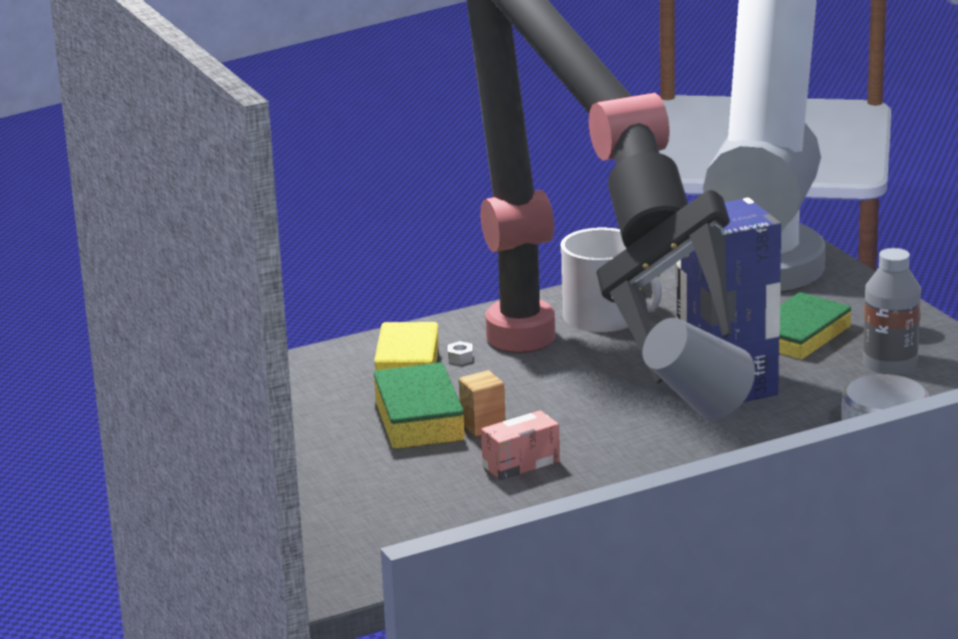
I'm wondering how far the spot at pixel (609, 108) is from the sponge @ (809, 323). (Unit: meters) Roughly is fine. Leave out the unit.
0.4
How much distance separates the camera from the block @ (482, 400)? (Unit: meters) Roughly is fine. Leave out the unit.
2.4
Of the spot at pixel (395, 315) and the spot at pixel (398, 331), which one is farther from the camera?
spot at pixel (395, 315)
Find the distance between the spot at pixel (398, 331) and the block @ (482, 400). (Unit: meters) Roughly is fine. Leave out the unit.
0.2
